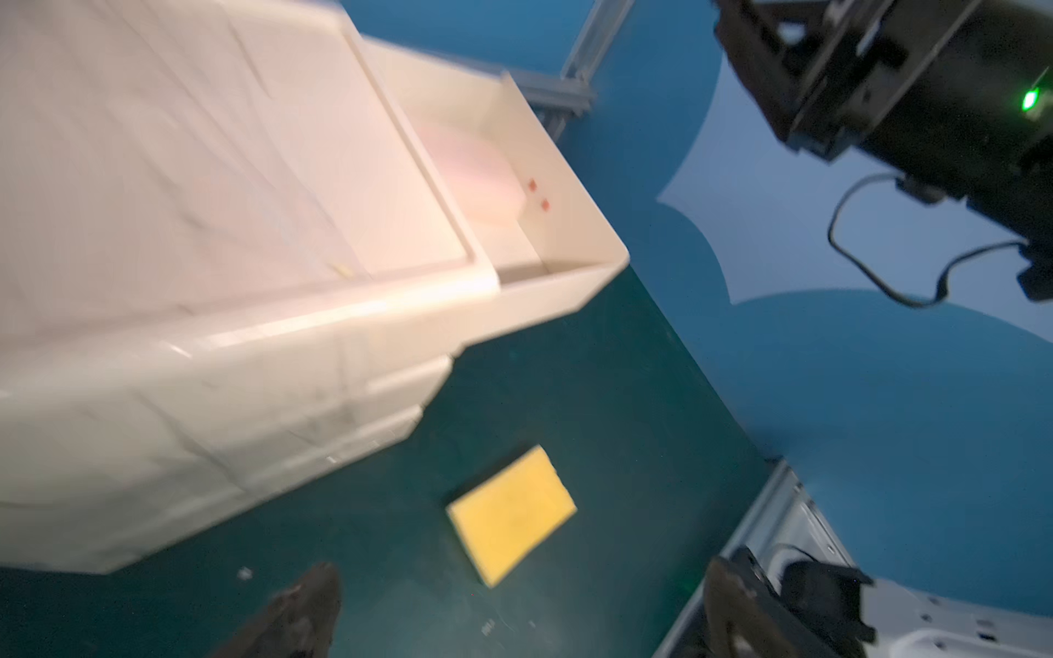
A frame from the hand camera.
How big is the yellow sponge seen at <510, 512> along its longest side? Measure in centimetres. It comes to about 11.0 cm.
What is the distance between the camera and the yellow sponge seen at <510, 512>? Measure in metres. 0.335 m, roughly.
